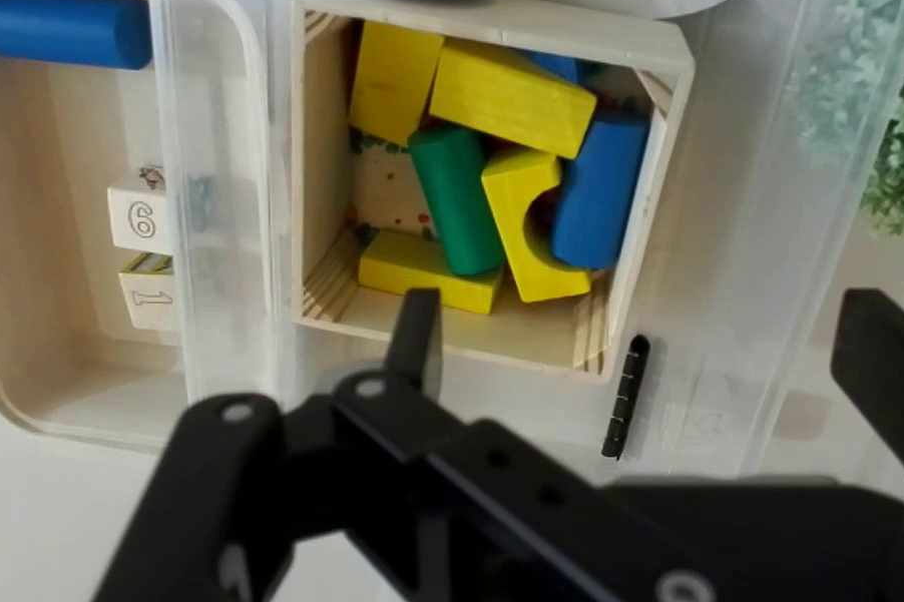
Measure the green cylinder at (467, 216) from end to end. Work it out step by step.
True size ~ 6.4 cm
Edge pixels: (437, 125), (486, 272)
Apparent size = sqrt((486 - 437)**2 + (272 - 125)**2) = 155 px
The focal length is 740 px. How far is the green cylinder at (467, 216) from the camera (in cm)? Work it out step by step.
Distance = focal length * true size / apparent size = 740 * 6.4 / 155 = 30.6 cm
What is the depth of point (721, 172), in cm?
31.7
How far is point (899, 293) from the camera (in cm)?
33.9
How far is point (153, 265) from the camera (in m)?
0.341
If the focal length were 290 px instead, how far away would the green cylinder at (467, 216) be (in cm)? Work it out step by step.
Distance = focal length * true size / apparent size = 290 * 6.4 / 155 = 12.0 cm
